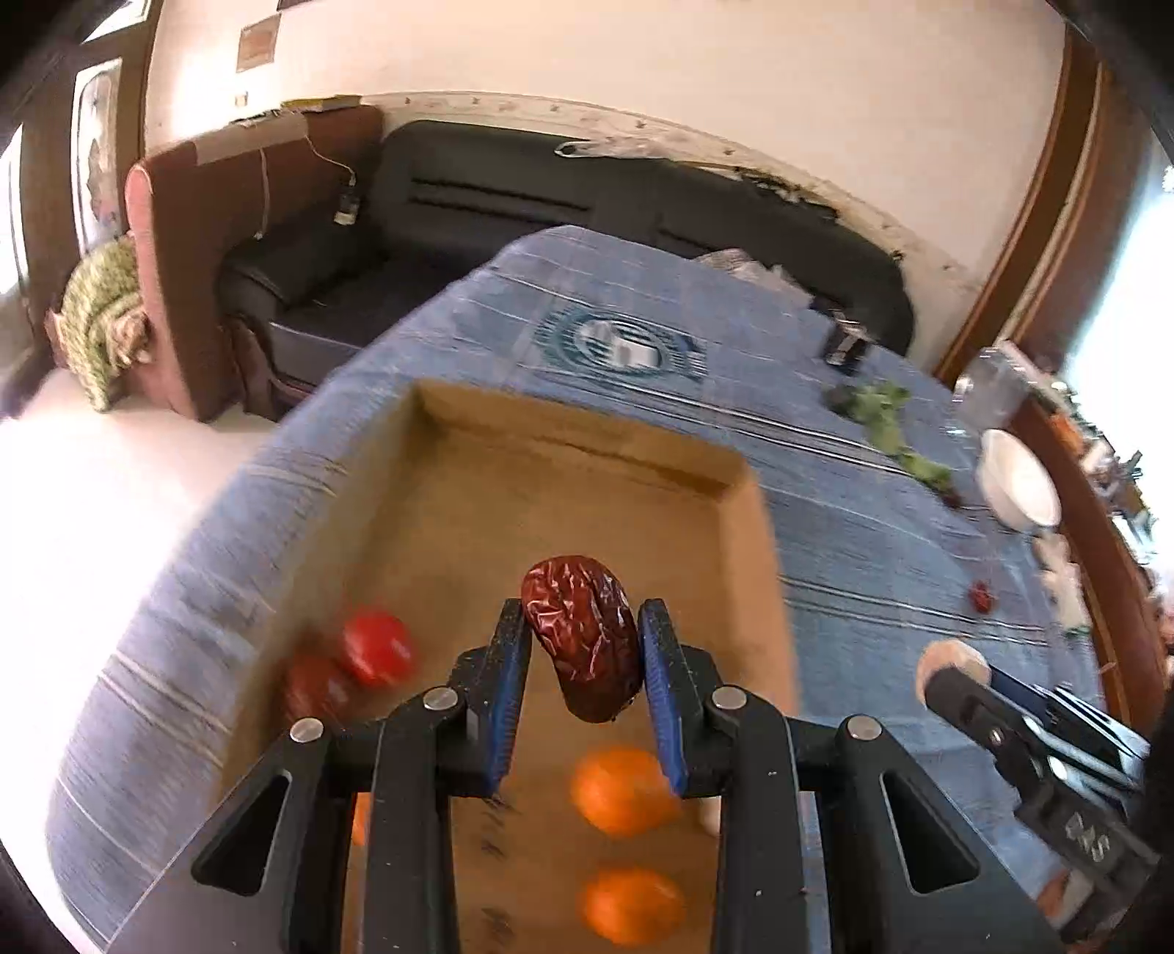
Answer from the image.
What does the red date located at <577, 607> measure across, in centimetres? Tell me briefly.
About 2.3 centimetres across.
